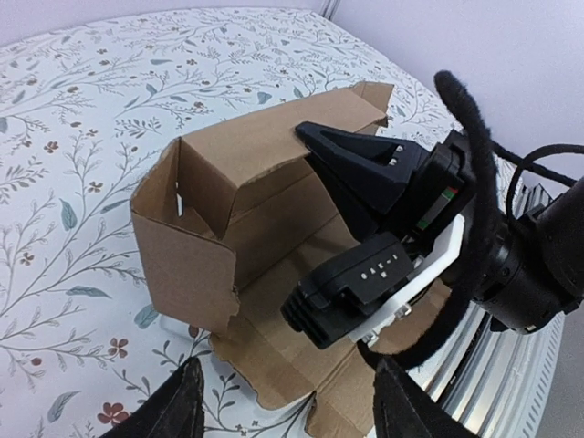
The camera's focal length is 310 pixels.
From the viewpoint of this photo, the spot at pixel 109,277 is 19.8 cm away.
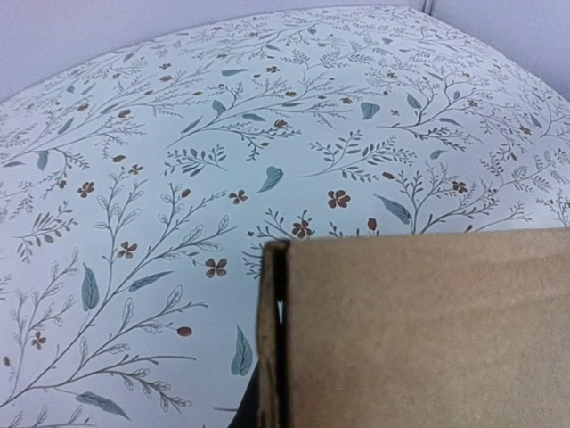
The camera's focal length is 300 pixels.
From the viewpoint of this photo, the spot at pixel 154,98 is 29.1 cm away.
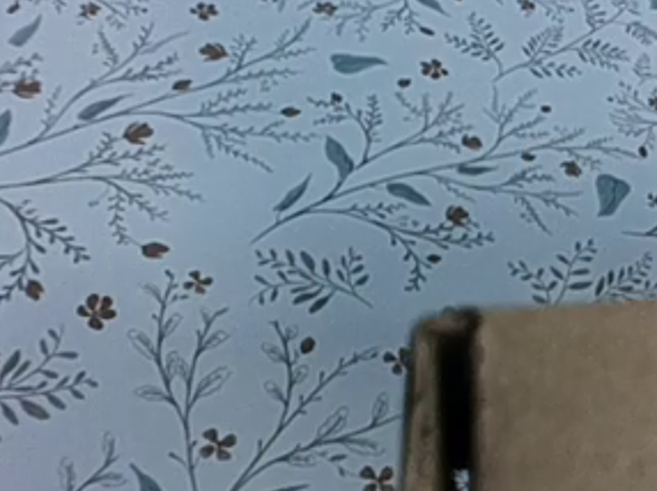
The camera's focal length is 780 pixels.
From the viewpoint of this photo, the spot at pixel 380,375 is 31.9 cm away.
